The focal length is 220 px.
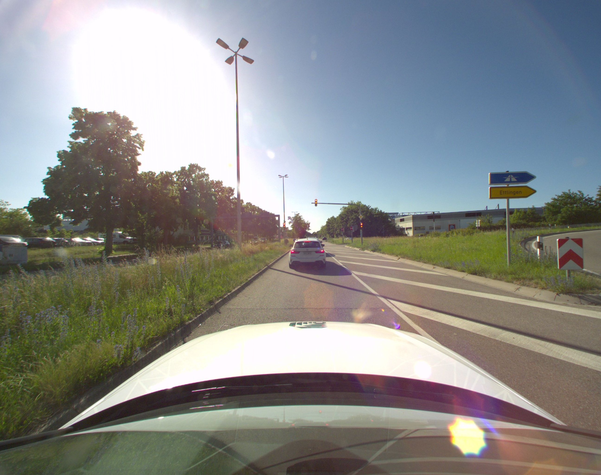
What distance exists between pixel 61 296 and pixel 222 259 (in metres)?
6.26

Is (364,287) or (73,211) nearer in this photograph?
(364,287)

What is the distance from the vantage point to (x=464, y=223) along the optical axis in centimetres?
7255

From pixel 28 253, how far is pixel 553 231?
51.2 meters

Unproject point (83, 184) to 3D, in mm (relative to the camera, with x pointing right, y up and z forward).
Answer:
(-21134, 4819, 21474)

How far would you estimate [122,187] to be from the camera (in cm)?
2488

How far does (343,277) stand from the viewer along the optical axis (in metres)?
8.36

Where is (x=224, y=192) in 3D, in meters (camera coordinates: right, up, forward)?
(-20.05, 10.73, 56.31)

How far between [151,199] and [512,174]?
114ft

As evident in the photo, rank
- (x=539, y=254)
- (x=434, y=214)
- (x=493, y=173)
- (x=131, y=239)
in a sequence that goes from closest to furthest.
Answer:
1. (x=539, y=254)
2. (x=493, y=173)
3. (x=131, y=239)
4. (x=434, y=214)

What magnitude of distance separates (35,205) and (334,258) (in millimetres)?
28358

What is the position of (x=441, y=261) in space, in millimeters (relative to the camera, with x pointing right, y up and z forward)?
(6091, -1108, 10020)

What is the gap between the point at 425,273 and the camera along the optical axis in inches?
353

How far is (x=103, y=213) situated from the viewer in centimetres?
2510

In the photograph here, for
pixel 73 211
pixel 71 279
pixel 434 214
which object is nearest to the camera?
pixel 71 279

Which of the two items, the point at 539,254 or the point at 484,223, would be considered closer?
the point at 539,254

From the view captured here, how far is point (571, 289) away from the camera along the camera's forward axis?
17.1 ft

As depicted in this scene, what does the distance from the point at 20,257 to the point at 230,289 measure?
22927 mm

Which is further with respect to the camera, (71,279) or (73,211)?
(73,211)

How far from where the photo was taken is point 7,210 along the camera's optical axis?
228 ft

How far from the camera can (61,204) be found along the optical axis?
22331 mm

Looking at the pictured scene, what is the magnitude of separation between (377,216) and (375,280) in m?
75.8

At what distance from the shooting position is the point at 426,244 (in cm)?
1781
